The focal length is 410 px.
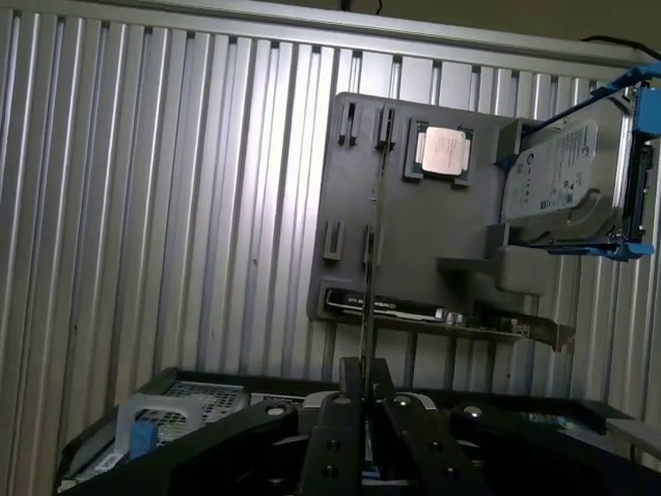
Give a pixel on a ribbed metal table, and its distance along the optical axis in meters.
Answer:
(155, 207), 0.383 meters

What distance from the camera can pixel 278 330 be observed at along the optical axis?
386 mm

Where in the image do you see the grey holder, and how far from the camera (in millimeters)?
(404, 249), 384 millimeters

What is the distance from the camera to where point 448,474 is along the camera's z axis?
0.244 feet

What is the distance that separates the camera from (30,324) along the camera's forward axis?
371 mm

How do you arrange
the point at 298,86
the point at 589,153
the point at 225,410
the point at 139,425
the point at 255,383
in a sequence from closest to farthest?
1. the point at 139,425
2. the point at 589,153
3. the point at 225,410
4. the point at 255,383
5. the point at 298,86

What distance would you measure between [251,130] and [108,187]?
144 millimetres

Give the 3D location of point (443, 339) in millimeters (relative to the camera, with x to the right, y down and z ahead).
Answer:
(110, 90, 397)

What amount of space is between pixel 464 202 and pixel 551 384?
0.200 meters

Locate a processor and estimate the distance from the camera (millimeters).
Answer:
(446, 150), 375 millimeters

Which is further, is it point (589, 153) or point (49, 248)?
point (49, 248)

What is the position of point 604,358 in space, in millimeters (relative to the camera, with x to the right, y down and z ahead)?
(274, 111, 403)

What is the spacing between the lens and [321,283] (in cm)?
35.2

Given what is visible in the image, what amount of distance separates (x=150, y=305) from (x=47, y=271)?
0.329 ft

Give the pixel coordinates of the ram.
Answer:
[370, 269]

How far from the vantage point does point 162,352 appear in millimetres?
378

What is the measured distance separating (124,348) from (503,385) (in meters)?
0.365

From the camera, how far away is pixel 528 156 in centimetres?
34.8

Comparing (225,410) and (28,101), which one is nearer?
(225,410)

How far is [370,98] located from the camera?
0.387 meters

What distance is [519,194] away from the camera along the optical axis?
13.98 inches
